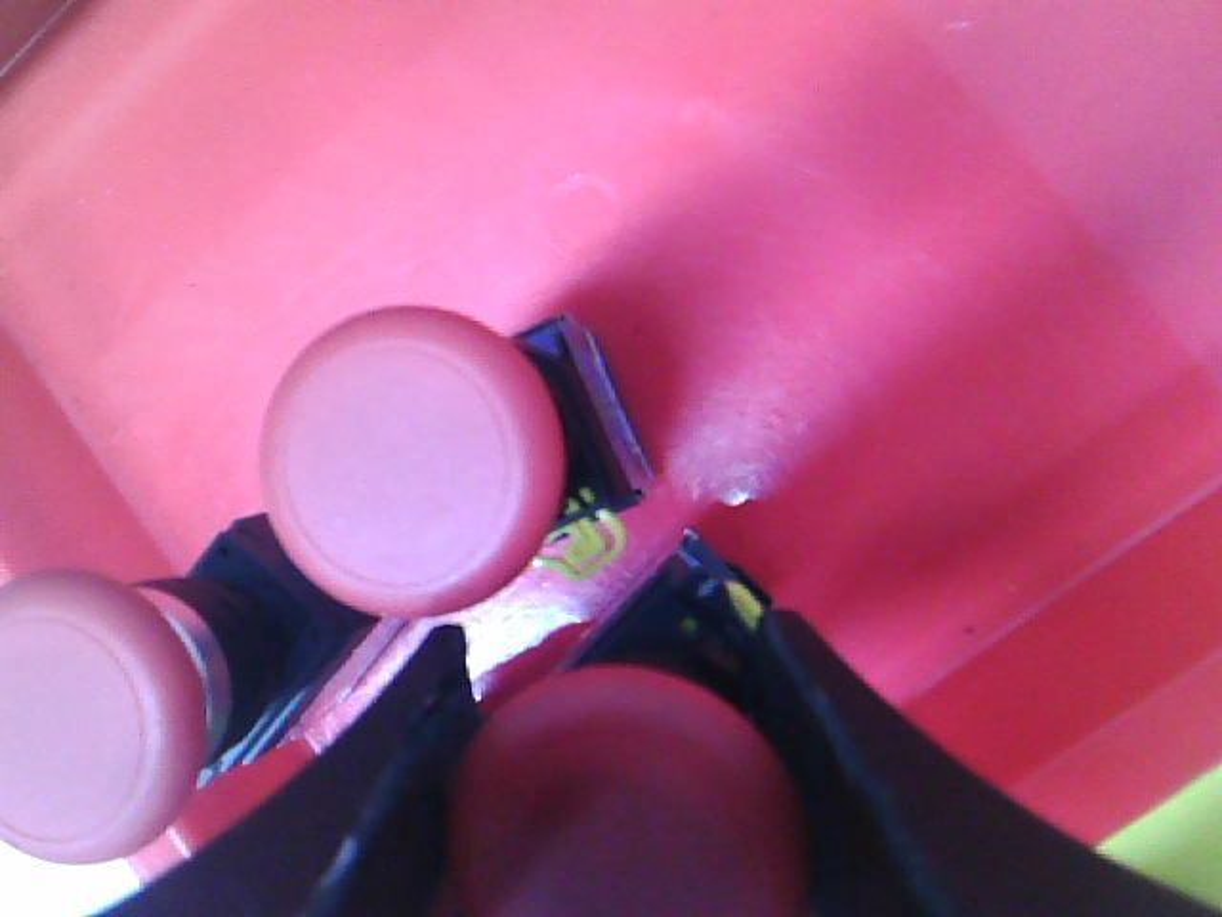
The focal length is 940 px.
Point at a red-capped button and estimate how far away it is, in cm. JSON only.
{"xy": [413, 434], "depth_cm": 10.9}
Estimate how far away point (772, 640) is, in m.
0.103
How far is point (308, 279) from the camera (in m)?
0.191
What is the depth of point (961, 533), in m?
0.170
